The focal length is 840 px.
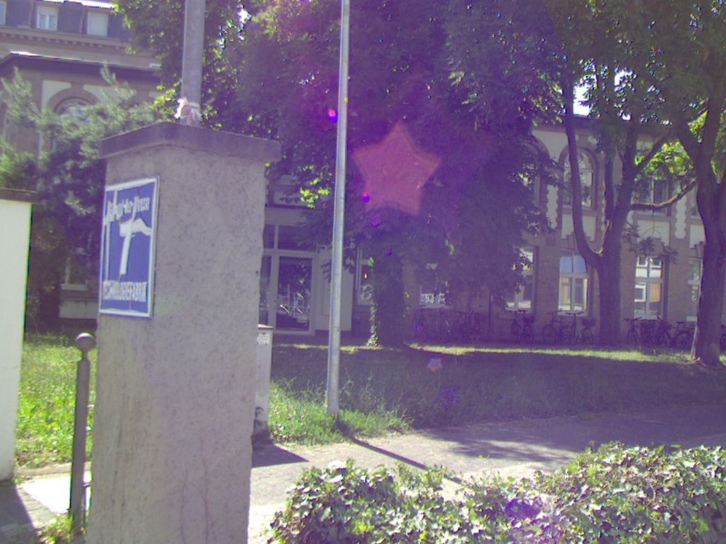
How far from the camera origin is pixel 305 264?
92.1 ft

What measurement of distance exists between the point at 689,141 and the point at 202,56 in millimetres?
14164

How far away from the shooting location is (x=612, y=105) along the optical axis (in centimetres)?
817

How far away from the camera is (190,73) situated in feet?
11.2

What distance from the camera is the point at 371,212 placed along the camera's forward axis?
46.5 feet

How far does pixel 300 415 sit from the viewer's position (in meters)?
8.12

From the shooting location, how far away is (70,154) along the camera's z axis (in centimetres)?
2007

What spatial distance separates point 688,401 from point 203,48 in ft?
32.0

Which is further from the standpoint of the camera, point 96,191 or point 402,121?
point 96,191

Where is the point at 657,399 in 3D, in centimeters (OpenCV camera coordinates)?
(397, 165, 1110)

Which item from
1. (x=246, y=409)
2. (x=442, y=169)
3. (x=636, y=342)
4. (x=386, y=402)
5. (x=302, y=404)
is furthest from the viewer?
(x=636, y=342)

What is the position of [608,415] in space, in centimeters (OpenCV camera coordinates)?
(288, 162, 967)

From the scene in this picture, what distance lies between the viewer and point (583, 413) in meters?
9.61

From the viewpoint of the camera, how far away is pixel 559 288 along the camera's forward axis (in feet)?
94.2

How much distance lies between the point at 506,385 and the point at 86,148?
1137cm

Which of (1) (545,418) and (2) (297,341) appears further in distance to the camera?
(2) (297,341)

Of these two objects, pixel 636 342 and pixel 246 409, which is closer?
pixel 246 409

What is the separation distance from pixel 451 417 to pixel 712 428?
2.80 m

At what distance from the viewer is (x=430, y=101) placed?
11.8 metres

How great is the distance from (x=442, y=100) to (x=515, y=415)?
4.45 metres

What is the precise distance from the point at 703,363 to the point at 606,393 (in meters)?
5.39

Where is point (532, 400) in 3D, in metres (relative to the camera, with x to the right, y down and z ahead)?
(2.01, 1.47, 9.85)

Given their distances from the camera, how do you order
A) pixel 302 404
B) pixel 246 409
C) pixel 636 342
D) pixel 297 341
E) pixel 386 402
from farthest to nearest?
1. pixel 636 342
2. pixel 297 341
3. pixel 386 402
4. pixel 302 404
5. pixel 246 409
